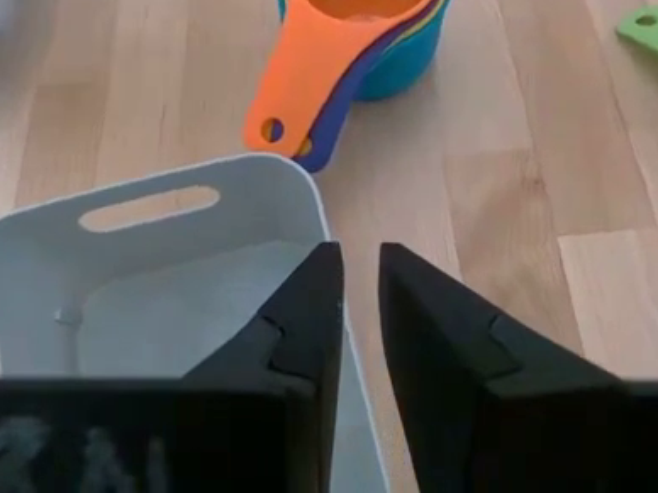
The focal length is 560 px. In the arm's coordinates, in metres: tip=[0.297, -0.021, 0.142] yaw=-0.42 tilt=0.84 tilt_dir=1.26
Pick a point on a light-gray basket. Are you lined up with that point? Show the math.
Light-gray basket: pixel (55, 248)
Going straight down, the gripper lands at: (374, 386)
Offset right in the picture ≈ -0.132 m
Offset up in the picture ≈ 0.051 m
Picture right, in the arm's axes = (cos(yaw), sin(yaw)) = (cos(-0.42), sin(-0.42)) = (0.913, -0.408)
Picture up, in the arm's axes = (-sin(yaw), cos(yaw)) = (0.408, 0.913)
Move = offset right × picture right + offset up × picture up = -0.132 × (0.913, -0.408) + 0.051 × (0.408, 0.913) = (-0.100, 0.100) m
Target = tip + move = (0.297, -0.021) + (-0.100, 0.100) = (0.197, 0.079) m
Length of the move = √((-0.100)² + 0.100²) = 0.141 m
Lined up (within 0.02 m)? 0.141 ≥ 0.02, so no
